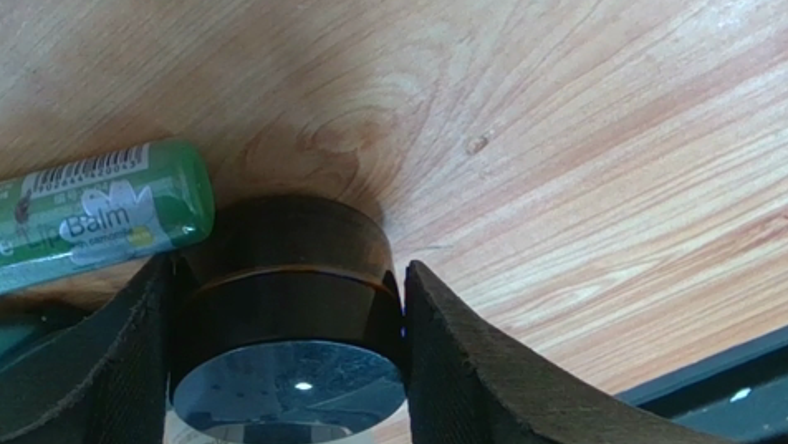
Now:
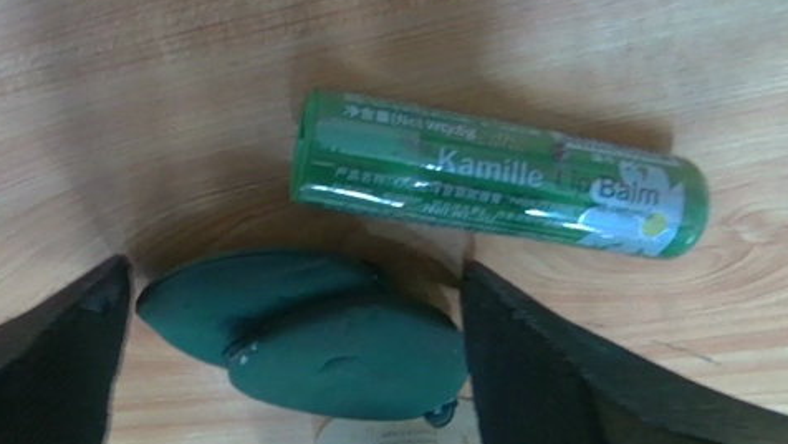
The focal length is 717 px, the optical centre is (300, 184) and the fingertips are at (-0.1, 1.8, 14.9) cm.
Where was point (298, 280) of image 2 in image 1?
out of view
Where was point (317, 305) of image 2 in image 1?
[1, 362]
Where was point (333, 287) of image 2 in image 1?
[6, 343]
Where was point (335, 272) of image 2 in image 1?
out of view
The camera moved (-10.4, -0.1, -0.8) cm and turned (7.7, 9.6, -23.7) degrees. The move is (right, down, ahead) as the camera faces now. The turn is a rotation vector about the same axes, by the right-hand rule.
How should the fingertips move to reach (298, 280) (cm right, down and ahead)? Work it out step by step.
In image 1: out of view, so can't triangulate
Depth by eye: about 13.6 cm
Right of the camera = (x - centre x) * depth / focal length = (298 - 300) * 13.6 / 717 = 0.0 cm
Down from the camera = (y - centre y) * depth / focal length = (280 - 184) * 13.6 / 717 = 1.8 cm
Offset = (right, down, depth) - fingertips = (0.0, 1.8, 13.6) - (-0.1, 1.8, 14.9) = (0.1, 0.0, -1.3) cm
Would the fingertips close on that exact spot? maybe
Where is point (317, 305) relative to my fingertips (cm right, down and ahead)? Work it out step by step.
In image 1: (1, 362)
Lens distortion: small
Corrected for the turn = (1, 362) rotated by (-7.7, -9.6, 23.7) degrees = (-238, 306)
Parallax in x = -238 - 317 = -555 px
Pixels from centre = -238 - 300 = -538 px
Depth = (focal length * move right - pixels from centre * move ahead) / parallax = (717 * (-10.4) - (-538) * (-0.8)) / (-555) = (-7456.8 - 430.4) / (-555) = -7887.2 / (-555) = 14.2 cm
Right of the camera = (x - centre x) * depth / focal length = (317 - 300) * 14.2 / 717 = 0.3 cm
Down from the camera = (y - centre y) * depth / focal length = (305 - 184) * 14.2 / 717 = 2.4 cm
Offset = (right, down, depth) - fingertips = (0.3, 2.4, 14.2) - (-0.1, 1.8, 14.9) = (0.4, 0.6, -0.7) cm
Would the fingertips close on that exact spot? yes
